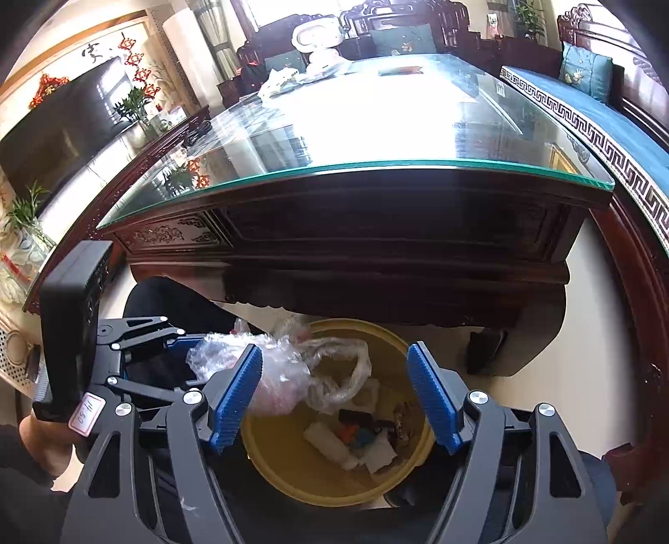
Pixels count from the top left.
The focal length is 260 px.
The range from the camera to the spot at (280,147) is 28 cm.
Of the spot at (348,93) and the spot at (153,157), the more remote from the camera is the spot at (153,157).
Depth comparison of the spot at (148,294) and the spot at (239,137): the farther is the spot at (239,137).
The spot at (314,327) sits 41 cm from the camera.
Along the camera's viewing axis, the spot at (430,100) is 28 cm out.
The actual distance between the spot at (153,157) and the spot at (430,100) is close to 188 cm.
